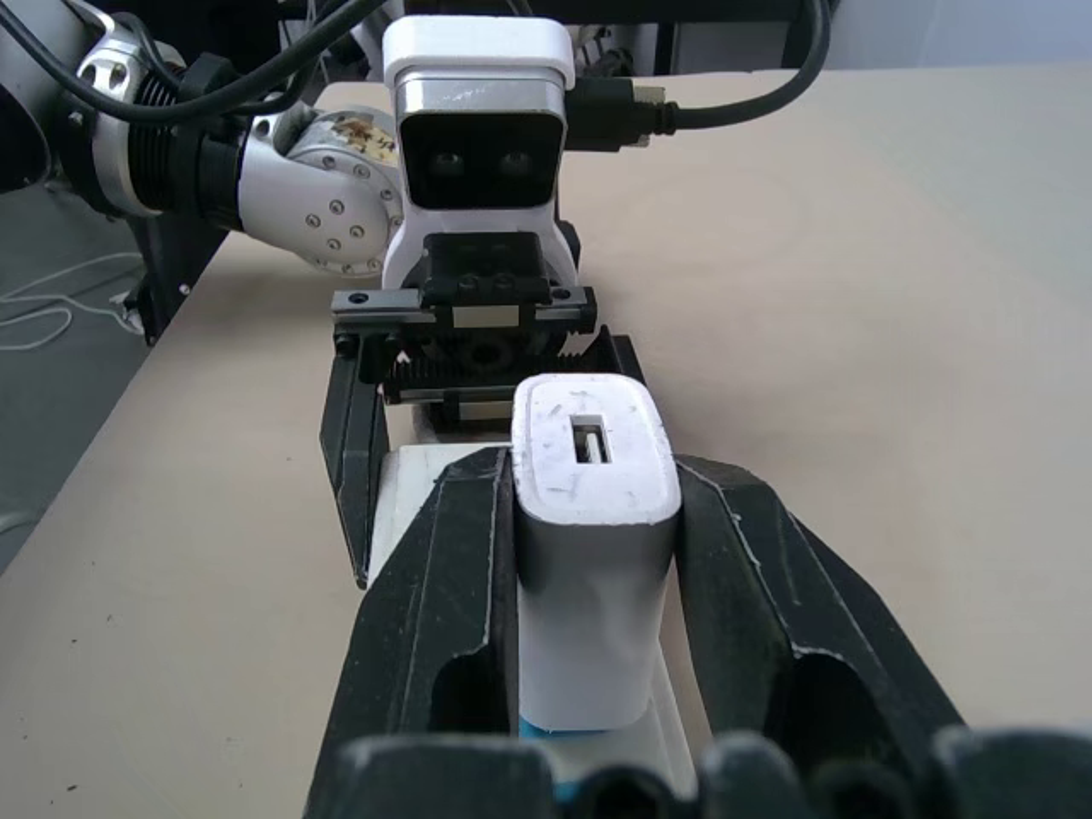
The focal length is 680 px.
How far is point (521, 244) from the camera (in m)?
0.20
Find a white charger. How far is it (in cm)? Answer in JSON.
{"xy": [592, 464], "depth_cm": 9.4}
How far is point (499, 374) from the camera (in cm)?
21.3
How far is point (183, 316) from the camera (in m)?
0.30
